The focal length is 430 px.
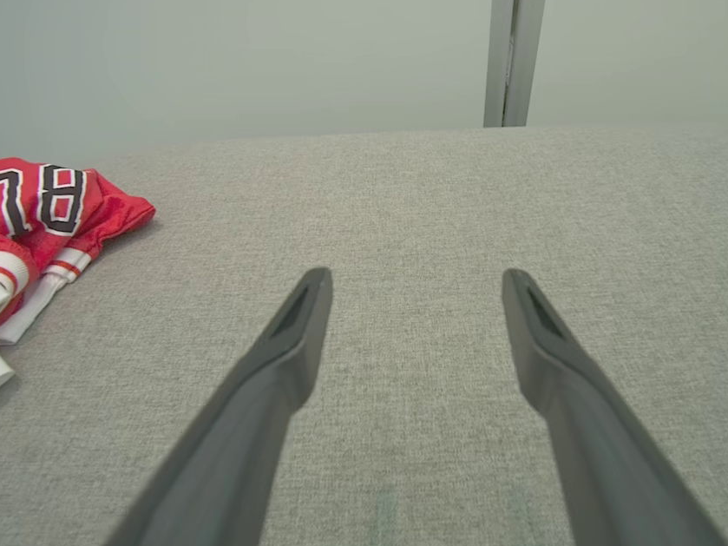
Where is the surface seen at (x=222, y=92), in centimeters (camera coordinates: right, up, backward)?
(-21.8, 28.0, -66.7)

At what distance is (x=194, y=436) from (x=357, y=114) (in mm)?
678

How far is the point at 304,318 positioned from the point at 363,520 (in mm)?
104

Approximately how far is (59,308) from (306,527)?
0.627 feet

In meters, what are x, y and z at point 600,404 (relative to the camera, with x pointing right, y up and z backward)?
(0.039, -0.021, -0.066)

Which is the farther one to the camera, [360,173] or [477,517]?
[360,173]

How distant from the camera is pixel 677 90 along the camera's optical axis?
63.5 cm

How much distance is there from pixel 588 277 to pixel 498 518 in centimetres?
13.4

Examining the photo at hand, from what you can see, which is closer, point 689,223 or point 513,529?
point 513,529

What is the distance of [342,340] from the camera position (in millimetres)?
208

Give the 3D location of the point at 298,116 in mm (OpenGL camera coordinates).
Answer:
(-105, 252, -687)

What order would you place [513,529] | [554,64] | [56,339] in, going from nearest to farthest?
[513,529] < [56,339] < [554,64]

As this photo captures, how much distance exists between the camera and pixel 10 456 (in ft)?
0.610

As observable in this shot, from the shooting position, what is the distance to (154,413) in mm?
193

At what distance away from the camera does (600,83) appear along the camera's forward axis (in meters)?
0.637

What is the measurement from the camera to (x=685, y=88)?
2.069ft

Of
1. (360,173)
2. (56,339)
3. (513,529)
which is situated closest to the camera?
(513,529)

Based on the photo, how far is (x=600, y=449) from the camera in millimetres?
62

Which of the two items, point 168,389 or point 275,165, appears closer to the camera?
point 168,389

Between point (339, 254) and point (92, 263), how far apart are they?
157mm

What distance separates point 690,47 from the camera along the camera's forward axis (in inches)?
23.26

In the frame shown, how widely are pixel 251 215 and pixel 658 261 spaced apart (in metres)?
0.256

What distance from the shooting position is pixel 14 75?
660 mm
